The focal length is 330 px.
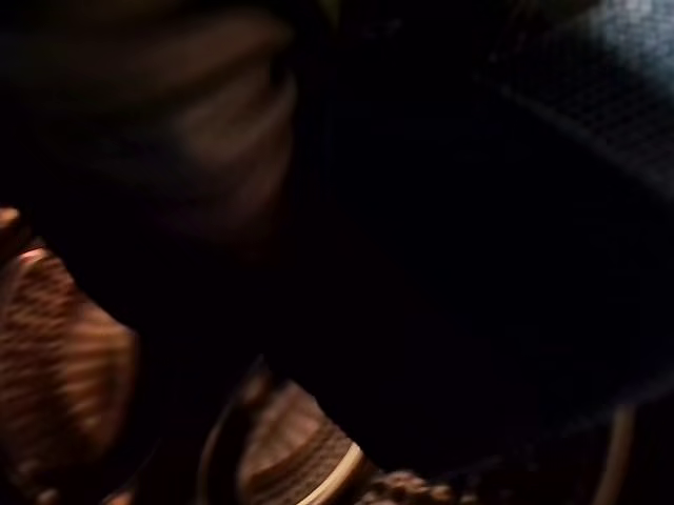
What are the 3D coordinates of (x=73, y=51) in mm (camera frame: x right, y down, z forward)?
(-47, -42, 63)

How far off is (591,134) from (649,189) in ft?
0.052

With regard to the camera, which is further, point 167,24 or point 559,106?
point 559,106

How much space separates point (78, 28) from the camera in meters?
0.055

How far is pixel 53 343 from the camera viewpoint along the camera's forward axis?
377mm

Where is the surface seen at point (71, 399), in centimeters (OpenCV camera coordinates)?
(-27.5, 14.4, 36.6)

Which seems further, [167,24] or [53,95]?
[53,95]

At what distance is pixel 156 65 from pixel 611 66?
3.64 inches

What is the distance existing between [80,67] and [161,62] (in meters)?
0.019

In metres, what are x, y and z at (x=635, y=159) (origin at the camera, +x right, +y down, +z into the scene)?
(0.064, -0.022, 0.067)

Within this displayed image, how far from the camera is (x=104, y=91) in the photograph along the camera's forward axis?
2.73 inches

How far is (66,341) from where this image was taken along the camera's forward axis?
38.2cm

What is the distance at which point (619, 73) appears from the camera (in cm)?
6.9

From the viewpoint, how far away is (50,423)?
348mm

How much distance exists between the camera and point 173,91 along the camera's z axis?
7.1 cm

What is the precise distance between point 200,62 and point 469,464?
0.105 meters

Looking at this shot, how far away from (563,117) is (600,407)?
64 millimetres

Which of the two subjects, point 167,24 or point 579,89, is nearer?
point 167,24

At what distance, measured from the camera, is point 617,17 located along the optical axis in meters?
0.068

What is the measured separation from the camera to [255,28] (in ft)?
0.198
